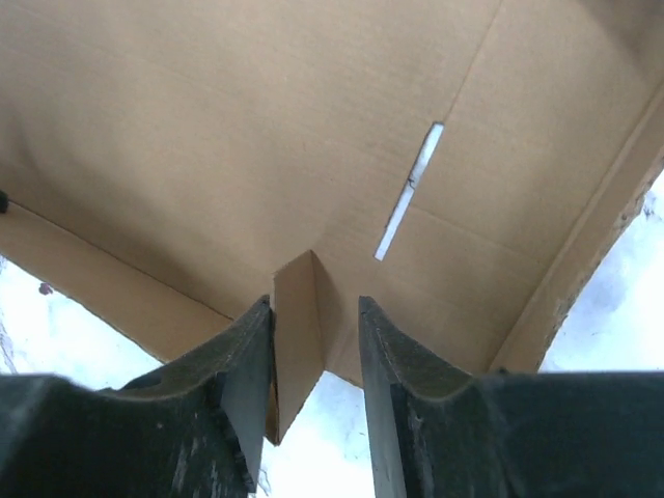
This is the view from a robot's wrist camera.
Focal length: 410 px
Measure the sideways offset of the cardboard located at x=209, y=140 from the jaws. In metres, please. Left 0.050 metres
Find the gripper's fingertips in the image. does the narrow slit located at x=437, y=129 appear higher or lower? Higher
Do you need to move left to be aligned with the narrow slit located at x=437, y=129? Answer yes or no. No
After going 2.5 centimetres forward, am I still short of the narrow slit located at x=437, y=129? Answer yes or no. Yes
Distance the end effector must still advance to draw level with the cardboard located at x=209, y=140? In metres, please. 0.074 metres
